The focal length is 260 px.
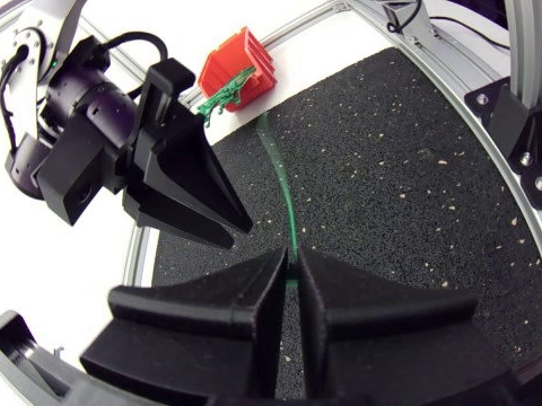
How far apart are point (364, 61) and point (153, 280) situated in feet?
1.925

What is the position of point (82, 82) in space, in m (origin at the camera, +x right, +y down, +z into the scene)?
(-0.143, -0.085, 0.137)

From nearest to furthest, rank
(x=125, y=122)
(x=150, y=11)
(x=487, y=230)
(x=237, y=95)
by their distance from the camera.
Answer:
(x=125, y=122)
(x=487, y=230)
(x=237, y=95)
(x=150, y=11)

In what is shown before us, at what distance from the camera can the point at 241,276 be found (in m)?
0.066

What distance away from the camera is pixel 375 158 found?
290 millimetres

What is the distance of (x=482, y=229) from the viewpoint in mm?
177

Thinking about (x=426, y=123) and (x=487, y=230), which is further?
(x=426, y=123)

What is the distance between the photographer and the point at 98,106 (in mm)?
138

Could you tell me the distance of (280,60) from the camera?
0.611 m

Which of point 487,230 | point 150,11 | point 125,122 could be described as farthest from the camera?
point 150,11

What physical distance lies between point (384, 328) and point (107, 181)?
181mm

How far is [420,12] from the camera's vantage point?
10.45 inches

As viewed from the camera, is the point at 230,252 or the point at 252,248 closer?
the point at 252,248

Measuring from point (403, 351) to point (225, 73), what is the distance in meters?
0.748

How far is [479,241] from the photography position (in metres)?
0.175

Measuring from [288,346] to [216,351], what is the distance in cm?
25.1

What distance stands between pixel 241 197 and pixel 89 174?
28.9 centimetres

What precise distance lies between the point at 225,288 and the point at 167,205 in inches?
6.02

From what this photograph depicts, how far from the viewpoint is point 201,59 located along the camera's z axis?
0.748 metres

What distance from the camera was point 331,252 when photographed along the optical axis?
273mm

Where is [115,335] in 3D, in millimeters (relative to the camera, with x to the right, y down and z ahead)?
(-29, 25, 36)

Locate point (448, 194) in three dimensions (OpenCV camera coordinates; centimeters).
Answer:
(17.9, -0.5, 21.4)
